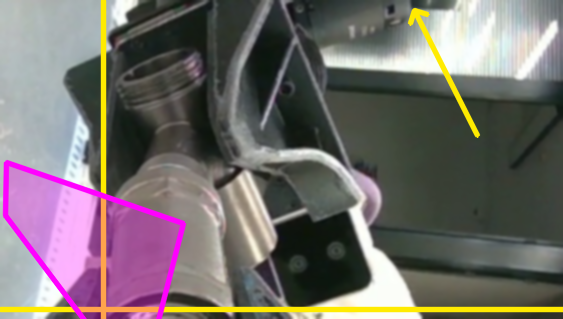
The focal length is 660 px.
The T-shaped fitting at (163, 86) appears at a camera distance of 0.2 metres.
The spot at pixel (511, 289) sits 4.2 metres from the camera.
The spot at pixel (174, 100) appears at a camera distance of 0.2 metres.
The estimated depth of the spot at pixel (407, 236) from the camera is 4.1 metres.
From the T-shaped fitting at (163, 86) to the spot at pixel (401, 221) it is 4.2 metres.
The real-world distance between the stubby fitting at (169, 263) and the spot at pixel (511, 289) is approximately 4.3 metres.
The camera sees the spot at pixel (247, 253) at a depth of 0.2 metres.
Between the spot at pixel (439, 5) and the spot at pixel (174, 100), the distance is 4.5 metres.
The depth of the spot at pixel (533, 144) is 4.4 metres.
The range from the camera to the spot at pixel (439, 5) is 4.5 metres.
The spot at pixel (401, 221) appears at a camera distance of 4.3 metres.
